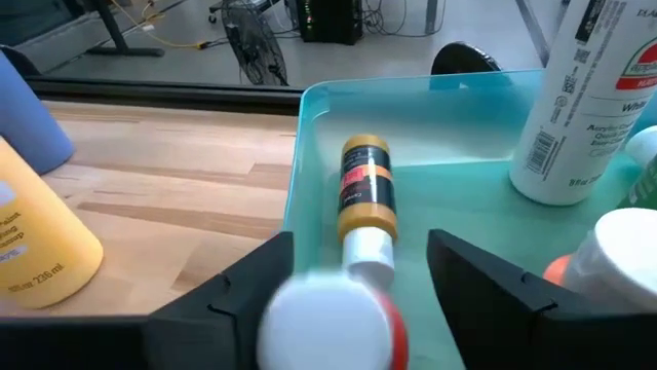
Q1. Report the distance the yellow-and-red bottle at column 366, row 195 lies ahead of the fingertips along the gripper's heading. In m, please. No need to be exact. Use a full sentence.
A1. The along-axis distance from the fingertips to the yellow-and-red bottle at column 366, row 195 works out to 0.08 meters.

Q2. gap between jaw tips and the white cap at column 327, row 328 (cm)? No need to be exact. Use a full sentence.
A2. Right now, the white cap at column 327, row 328 is 5 centimeters from the gripper tips.

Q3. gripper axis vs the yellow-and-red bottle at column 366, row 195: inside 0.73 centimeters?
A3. nope

